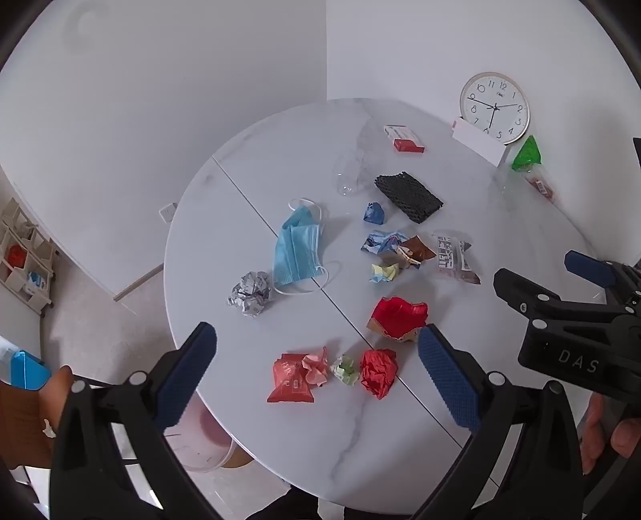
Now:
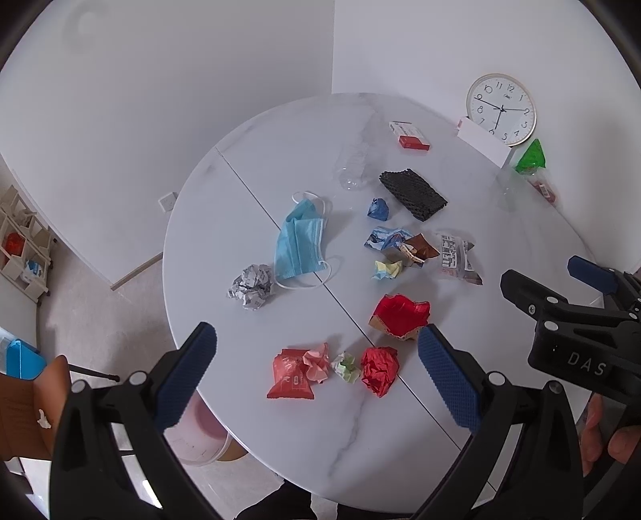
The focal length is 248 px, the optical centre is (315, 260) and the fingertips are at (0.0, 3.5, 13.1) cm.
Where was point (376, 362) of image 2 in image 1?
[375, 364]
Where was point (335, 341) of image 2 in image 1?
[335, 345]
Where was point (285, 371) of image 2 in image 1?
[285, 375]
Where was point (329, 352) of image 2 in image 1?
[328, 355]
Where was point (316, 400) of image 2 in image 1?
[316, 403]
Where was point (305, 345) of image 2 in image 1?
[304, 350]
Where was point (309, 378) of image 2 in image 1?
[308, 382]
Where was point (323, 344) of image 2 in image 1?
[322, 348]
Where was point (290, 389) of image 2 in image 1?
[290, 393]
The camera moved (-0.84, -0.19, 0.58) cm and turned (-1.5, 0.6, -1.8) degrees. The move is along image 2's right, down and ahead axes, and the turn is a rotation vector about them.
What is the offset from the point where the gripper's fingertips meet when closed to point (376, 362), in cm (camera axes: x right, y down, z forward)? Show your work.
In image 1: (375, 364)
Lens distortion: small
With the camera's turn undone = (375, 364) rotated by (1.5, -0.6, 1.8) degrees = (368, 358)
Disparity in x = 368 − 376 = -8 px, too small to triangulate
Depth by eye ≈ 27.9 cm
Right of the camera ≈ 7.5 cm
Down from the camera ≈ 12.6 cm
Offset = (right, down, depth) − fingertips = (7.5, 12.6, 27.9) − (0.0, 3.5, 13.1) = (7.5, 9.1, 14.8) cm
Between the fingers? no
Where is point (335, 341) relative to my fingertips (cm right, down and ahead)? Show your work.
In image 1: (335, 345)
Lens distortion: small
With the camera's turn undone = (335, 345) rotated by (1.5, -0.6, 1.8) degrees = (330, 338)
Disparity in x = 330 − 335 = -5 px, too small to triangulate
Depth by eye ≈ 33.2 cm
Right of the camera ≈ 2.8 cm
Down from the camera ≈ 11.4 cm
Offset = (right, down, depth) − fingertips = (2.8, 11.4, 33.2) − (0.0, 3.5, 13.1) = (2.8, 7.9, 20.1) cm
Between the fingers? no
